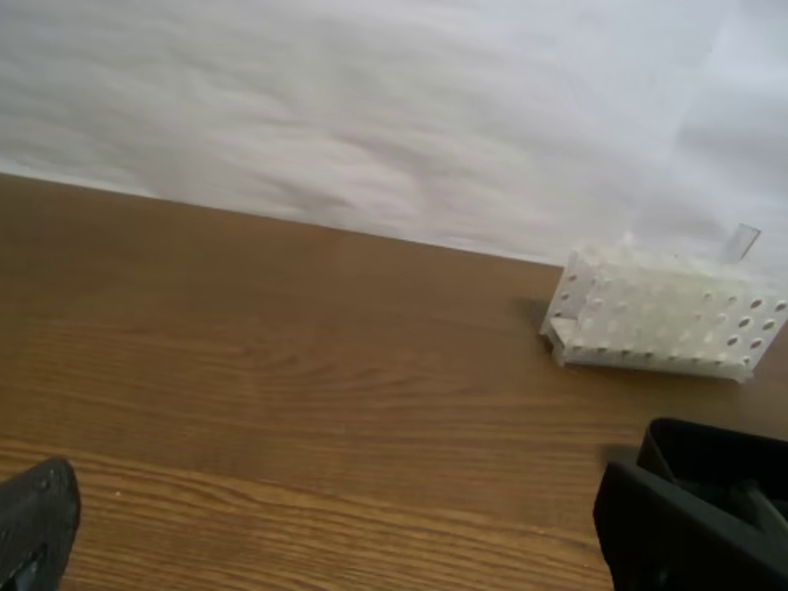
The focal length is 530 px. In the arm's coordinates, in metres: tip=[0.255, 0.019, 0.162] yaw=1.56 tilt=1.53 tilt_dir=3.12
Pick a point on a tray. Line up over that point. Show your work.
Tray: pixel (755, 476)
Spot straight below the gripper: below the image
Error right in the image ≈ 0.284 m
Error up in the image ≈ 0.191 m
Image right, in the arm's axes = (cos(yaw), sin(yaw)) = (cos(1.56), sin(1.56)) = (0.011, 1.000)
Image up, in the arm's axes = (-sin(yaw), cos(yaw)) = (-1.000, 0.011)
Move = error right × image right + error up × image up = 0.284 × (0.011, 1.000) + 0.191 × (-1.000, 0.011) = (-0.188, 0.286) m
Target = tip + move = (0.255, 0.019) + (-0.188, 0.286) = (0.067, 0.305) m
Distance to move = √((-0.188)² + 0.286²) = 0.342 m
Lined up already (within 0.02 m)? 0.342 ≥ 0.02, so no
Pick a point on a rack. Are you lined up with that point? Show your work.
Rack: pixel (665, 309)
Spot straight below the gripper: below the image
Error right in the image ≈ 0.274 m
Error up in the image ≈ 0.330 m
Image right, in the arm's axes = (cos(yaw), sin(yaw)) = (cos(1.56), sin(1.56)) = (0.011, 1.000)
Image up, in the arm's axes = (-sin(yaw), cos(yaw)) = (-1.000, 0.011)
Move = error right × image right + error up × image up = 0.274 × (0.011, 1.000) + 0.330 × (-1.000, 0.011) = (-0.327, 0.278) m
Target = tip + move = (0.255, 0.019) + (-0.327, 0.278) = (-0.072, 0.297) m
Distance to move = √((-0.327)² + 0.278²) = 0.429 m
Lined up (within 0.02 m)? 0.429 ≥ 0.02, so no
